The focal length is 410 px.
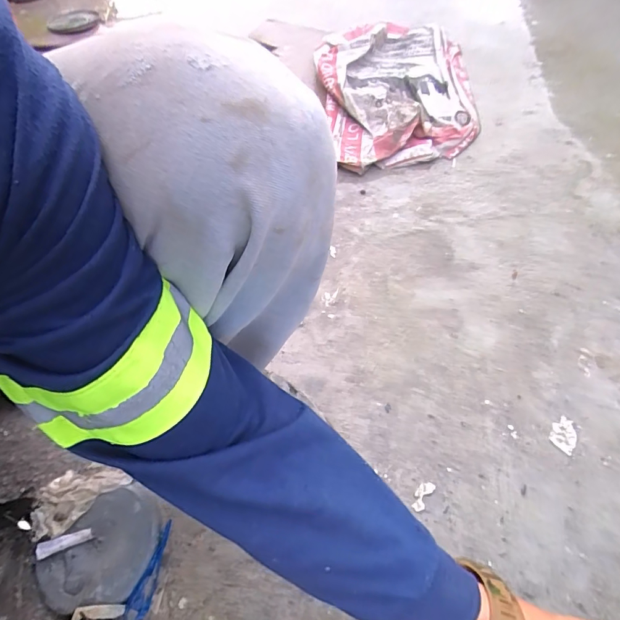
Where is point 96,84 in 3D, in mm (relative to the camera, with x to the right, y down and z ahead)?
(-87, -92, 169)

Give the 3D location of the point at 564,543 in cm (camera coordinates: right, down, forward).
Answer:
(31.3, 28.8, 50.9)

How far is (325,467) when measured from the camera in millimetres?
274

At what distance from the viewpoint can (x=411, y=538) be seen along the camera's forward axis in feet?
0.901

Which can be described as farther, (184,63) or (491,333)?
(491,333)

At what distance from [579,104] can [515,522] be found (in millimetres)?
883

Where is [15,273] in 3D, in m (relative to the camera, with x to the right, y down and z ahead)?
(-0.107, -0.013, 0.150)

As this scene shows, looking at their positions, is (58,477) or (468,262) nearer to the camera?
(58,477)

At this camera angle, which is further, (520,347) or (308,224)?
(520,347)

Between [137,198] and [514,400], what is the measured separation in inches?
23.37

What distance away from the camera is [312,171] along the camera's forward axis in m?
0.192

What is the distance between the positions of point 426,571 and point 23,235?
288 mm

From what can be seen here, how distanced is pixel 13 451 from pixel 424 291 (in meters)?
0.672

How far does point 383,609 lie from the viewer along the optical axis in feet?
0.862

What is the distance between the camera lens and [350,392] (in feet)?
2.045

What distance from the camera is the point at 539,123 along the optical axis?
88.6 centimetres

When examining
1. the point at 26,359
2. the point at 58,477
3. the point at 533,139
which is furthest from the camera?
the point at 533,139

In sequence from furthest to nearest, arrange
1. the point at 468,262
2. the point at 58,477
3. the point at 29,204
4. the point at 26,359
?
the point at 468,262
the point at 58,477
the point at 26,359
the point at 29,204

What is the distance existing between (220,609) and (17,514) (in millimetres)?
285

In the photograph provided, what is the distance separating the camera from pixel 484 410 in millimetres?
597

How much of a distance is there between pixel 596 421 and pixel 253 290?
1.888 feet

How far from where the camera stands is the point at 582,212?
0.773 m

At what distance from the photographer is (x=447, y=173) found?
839 millimetres
